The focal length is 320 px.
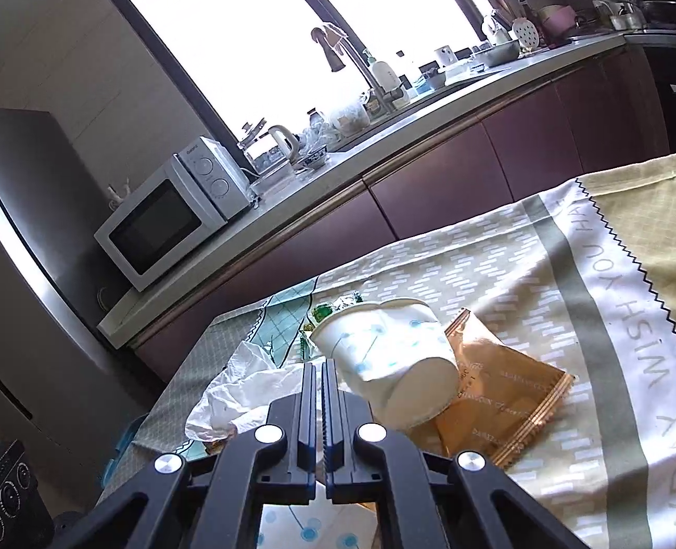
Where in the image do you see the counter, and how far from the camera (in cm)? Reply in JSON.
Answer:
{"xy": [349, 162], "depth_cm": 65.3}

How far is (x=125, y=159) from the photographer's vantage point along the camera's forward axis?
1.022 metres

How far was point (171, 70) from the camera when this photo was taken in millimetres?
998

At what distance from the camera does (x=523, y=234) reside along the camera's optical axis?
27.7 centimetres

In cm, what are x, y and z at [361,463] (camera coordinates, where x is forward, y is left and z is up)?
(7.1, -0.7, -4.8)

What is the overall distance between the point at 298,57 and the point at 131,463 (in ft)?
4.749

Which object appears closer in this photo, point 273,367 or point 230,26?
point 273,367

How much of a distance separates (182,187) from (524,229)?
79.3 cm

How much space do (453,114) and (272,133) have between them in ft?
2.098

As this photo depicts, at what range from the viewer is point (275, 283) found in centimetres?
71.9

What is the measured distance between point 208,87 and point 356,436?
1.445 meters

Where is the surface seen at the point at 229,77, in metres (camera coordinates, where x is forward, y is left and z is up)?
(1.112, 0.441, 0.848)

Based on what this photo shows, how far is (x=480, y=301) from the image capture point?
0.243 metres

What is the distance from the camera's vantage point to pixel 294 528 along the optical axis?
0.362 ft

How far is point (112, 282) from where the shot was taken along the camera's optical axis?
2.750 ft

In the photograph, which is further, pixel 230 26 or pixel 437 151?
pixel 230 26

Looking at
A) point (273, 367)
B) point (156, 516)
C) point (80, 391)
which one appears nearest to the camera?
point (156, 516)

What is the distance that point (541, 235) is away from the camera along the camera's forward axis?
0.259 meters
